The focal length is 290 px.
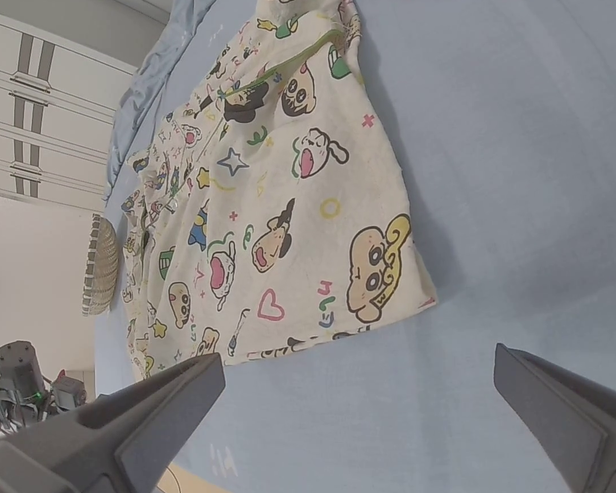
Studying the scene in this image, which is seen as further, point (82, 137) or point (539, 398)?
point (82, 137)

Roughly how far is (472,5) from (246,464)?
0.354 m

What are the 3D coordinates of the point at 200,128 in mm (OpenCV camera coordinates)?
(-145, -150, 362)

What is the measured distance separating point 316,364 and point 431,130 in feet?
0.474

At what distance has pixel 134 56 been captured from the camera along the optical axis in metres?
1.207

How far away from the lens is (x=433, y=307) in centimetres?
12.1

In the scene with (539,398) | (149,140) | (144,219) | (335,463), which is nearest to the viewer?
(539,398)

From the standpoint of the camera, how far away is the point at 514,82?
100mm

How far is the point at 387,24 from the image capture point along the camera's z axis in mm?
162

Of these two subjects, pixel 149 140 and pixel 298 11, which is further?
pixel 149 140

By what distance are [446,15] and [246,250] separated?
21.7cm

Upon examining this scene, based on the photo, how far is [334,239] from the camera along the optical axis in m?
0.165

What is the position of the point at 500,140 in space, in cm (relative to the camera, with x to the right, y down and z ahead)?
(8.3, -4.5, 10.5)

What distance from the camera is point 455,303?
11.4cm

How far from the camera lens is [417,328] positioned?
0.412ft

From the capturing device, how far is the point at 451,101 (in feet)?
0.408

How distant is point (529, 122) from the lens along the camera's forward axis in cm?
9.5

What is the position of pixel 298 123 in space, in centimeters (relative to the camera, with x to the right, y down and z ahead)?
(-0.9, -9.2, 21.1)

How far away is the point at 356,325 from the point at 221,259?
16.1cm

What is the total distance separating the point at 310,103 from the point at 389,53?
7.1 cm

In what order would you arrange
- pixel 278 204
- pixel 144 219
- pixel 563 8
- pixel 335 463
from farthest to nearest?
pixel 144 219, pixel 278 204, pixel 335 463, pixel 563 8

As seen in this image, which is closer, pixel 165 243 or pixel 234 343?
pixel 234 343

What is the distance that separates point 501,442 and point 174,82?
0.828 meters
